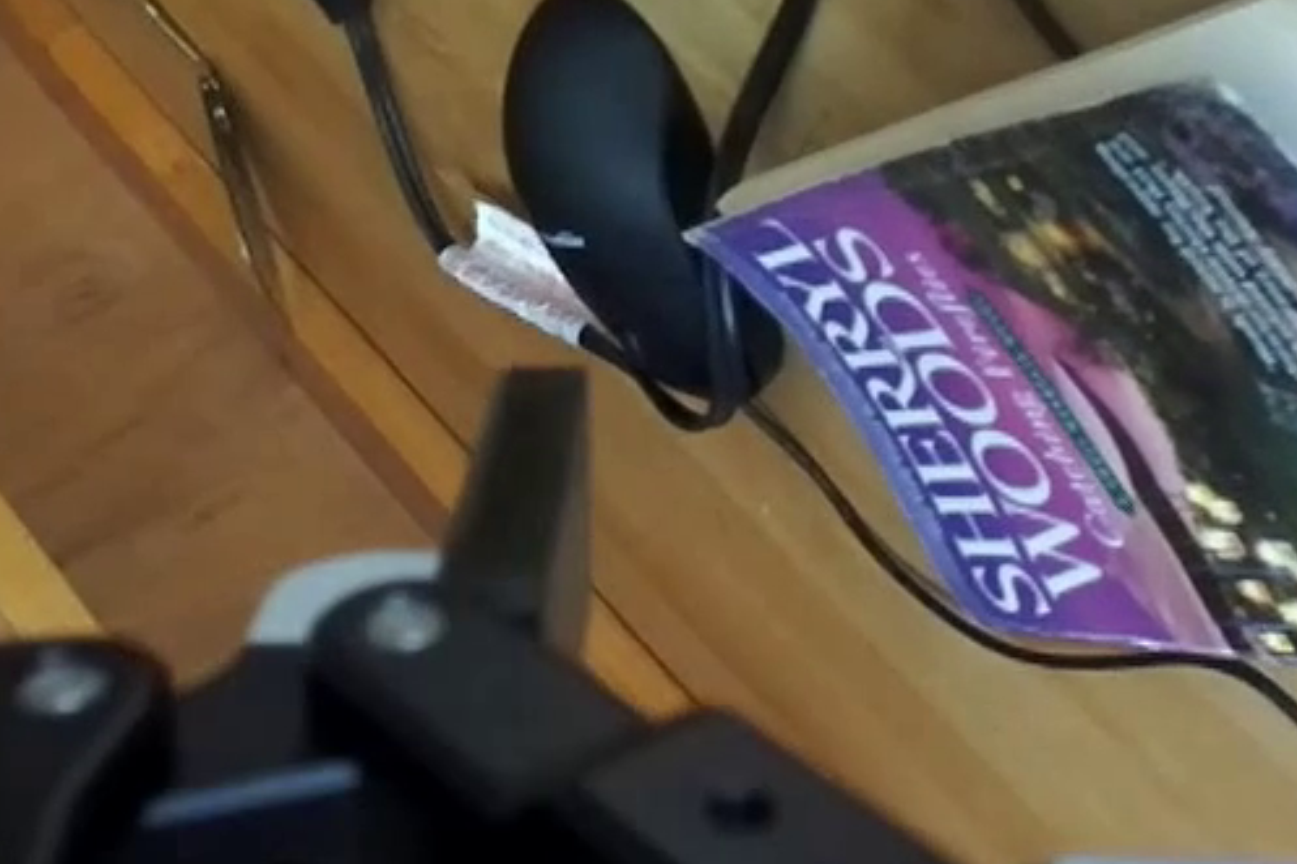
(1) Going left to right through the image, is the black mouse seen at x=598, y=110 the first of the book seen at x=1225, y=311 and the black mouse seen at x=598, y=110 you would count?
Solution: yes
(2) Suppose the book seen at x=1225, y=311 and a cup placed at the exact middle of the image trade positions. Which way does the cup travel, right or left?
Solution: right
